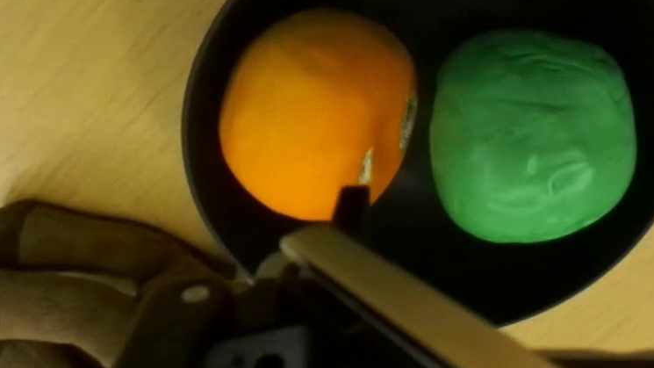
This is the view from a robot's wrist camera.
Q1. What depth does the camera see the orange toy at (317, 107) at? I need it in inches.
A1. 7.9 in.

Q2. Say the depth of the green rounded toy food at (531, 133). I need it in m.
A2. 0.211 m.

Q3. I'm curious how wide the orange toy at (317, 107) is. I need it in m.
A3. 0.065 m.

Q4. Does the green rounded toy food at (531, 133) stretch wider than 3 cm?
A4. Yes.

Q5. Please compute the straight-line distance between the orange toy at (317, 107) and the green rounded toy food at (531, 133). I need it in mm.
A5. 70 mm.

